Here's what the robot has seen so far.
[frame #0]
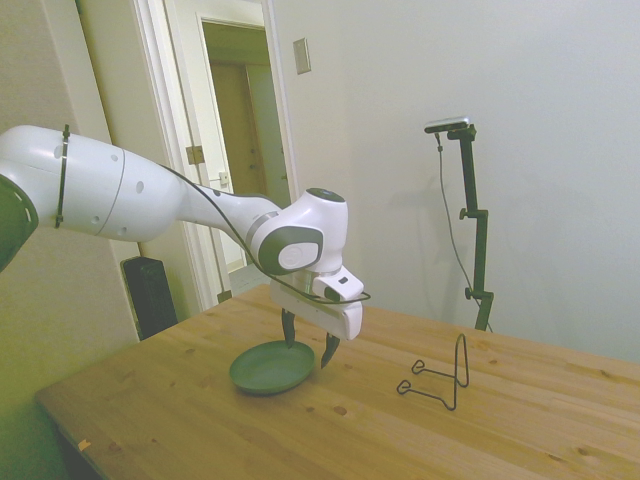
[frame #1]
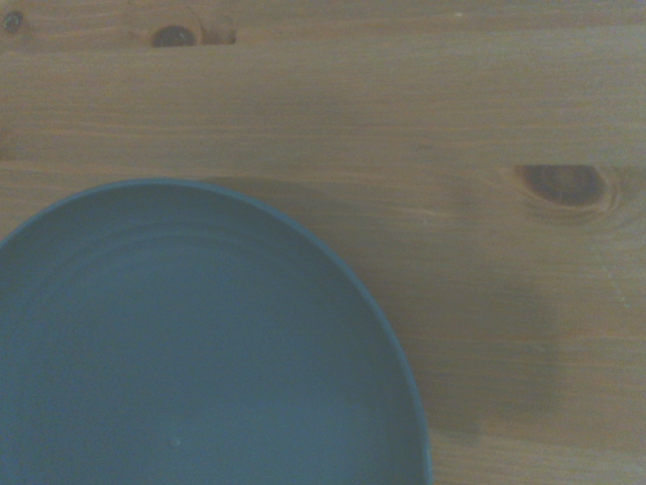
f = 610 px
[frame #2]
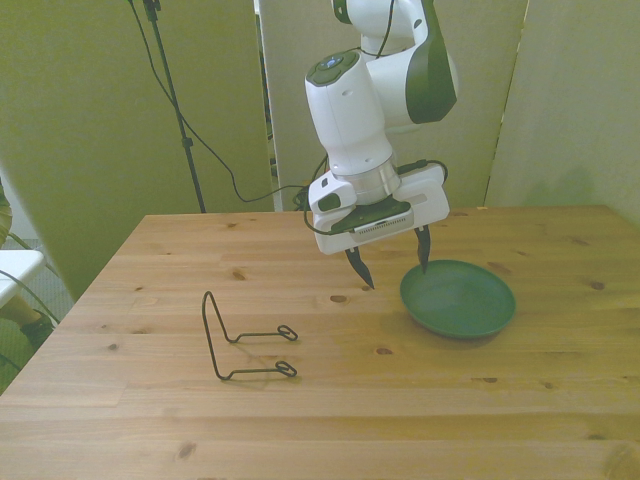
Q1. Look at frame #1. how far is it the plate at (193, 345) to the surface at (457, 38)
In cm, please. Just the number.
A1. 14.8

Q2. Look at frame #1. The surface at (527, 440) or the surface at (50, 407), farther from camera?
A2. surface at (50, 407)

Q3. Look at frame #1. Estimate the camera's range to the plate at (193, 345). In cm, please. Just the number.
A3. 23.3

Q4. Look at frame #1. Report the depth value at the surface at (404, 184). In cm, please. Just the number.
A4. 21.8

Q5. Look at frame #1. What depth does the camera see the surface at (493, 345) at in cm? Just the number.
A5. 20.7

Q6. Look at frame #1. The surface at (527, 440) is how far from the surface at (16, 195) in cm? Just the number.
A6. 22.4

